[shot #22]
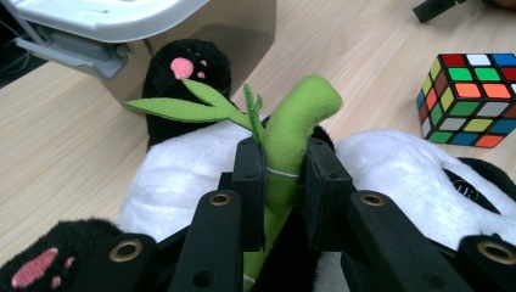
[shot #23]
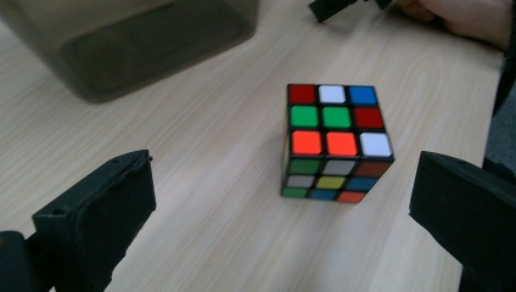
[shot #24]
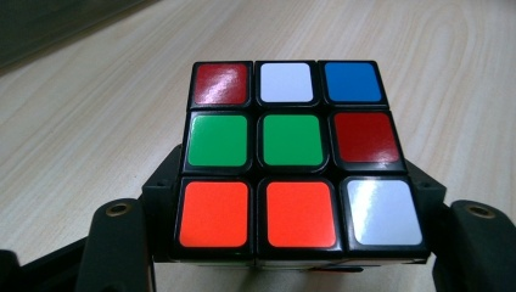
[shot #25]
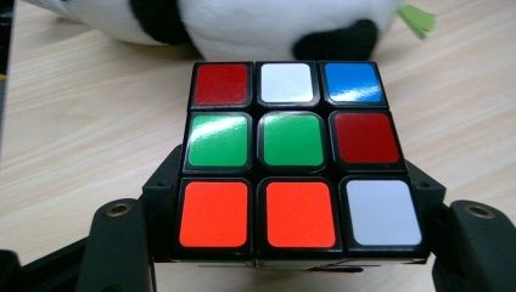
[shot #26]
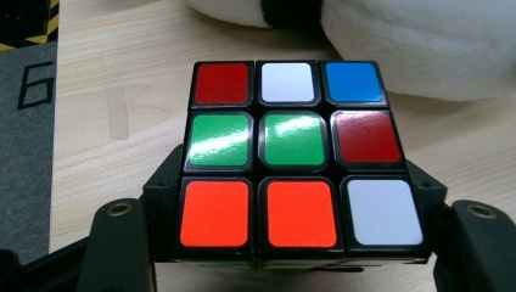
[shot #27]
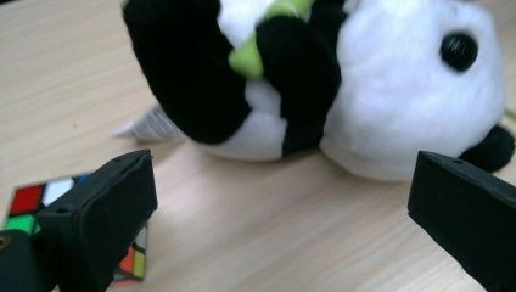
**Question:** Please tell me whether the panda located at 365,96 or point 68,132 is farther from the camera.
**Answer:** The more distant is point 68,132.

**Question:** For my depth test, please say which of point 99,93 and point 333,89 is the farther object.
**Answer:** Point 99,93 is more distant.

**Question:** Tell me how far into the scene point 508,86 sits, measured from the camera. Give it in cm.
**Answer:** Point 508,86 sits about 24.7 centimetres away.

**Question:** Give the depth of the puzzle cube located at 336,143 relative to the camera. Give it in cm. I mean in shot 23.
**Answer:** 14.3 centimetres.

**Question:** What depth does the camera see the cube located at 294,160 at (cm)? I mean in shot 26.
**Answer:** About 6.2 centimetres.

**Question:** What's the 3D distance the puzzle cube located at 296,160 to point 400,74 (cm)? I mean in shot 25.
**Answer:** They're about 15.8 centimetres apart.

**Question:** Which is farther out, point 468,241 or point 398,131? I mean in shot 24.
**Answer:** Point 398,131 is the more distant one.

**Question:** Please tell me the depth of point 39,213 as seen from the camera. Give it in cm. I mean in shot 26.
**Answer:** Around 71.3 centimetres.

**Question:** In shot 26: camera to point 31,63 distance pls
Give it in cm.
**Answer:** Estimated at 98.8 centimetres.

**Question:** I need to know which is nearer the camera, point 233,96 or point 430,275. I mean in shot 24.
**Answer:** I'd say point 233,96.

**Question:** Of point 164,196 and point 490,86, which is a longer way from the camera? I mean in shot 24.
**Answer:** Farther: point 490,86

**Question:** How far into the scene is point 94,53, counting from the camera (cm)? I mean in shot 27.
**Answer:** Point 94,53 sits about 30.9 centimetres away.

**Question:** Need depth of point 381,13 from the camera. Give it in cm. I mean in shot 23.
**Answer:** Depth: 31.7 centimetres.

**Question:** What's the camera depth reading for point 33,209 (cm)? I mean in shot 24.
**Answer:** Approximately 11.7 centimetres.

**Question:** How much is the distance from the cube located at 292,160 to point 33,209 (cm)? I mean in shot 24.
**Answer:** It's about 12.5 centimetres.

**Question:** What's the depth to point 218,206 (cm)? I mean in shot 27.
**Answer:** About 20.4 centimetres from the camera.

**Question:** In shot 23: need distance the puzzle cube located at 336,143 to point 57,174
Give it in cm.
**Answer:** ~20.2 centimetres

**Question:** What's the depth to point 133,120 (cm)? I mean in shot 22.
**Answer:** The depth is 29.8 centimetres.

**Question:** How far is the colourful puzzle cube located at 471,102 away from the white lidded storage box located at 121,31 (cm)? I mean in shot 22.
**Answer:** 24.7 centimetres or so.

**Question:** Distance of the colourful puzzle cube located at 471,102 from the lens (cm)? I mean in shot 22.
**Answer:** Looks like 19.4 centimetres.

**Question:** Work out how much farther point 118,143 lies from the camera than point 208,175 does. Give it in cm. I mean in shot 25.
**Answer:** The gap is 10.4 centimetres.

